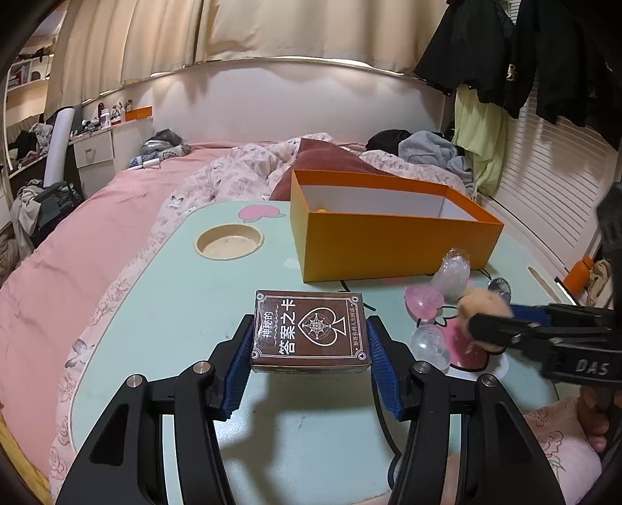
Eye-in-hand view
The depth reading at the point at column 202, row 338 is 6.0 inches.
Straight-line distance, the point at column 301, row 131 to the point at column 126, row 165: 41.2 inches.
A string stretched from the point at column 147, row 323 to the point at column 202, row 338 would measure 2.1 inches.
